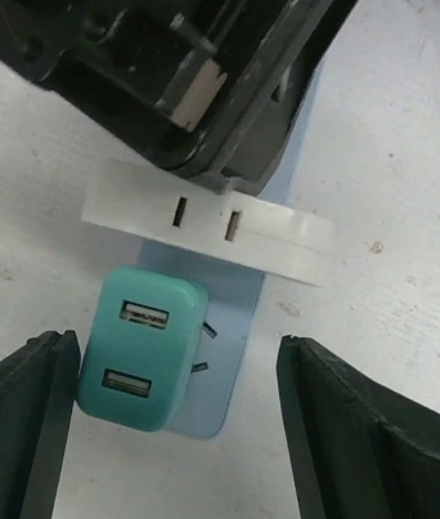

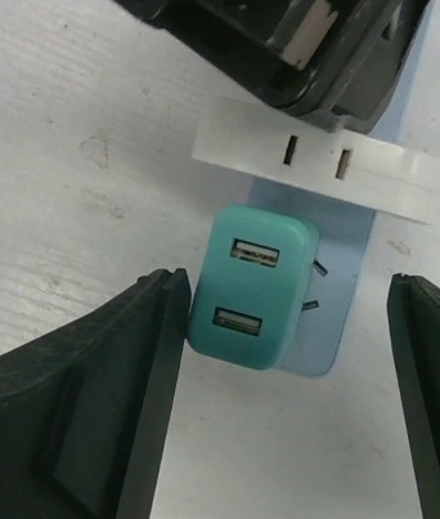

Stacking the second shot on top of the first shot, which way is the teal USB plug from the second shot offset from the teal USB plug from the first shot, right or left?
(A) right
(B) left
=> A
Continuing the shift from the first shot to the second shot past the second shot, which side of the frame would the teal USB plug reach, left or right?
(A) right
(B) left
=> A
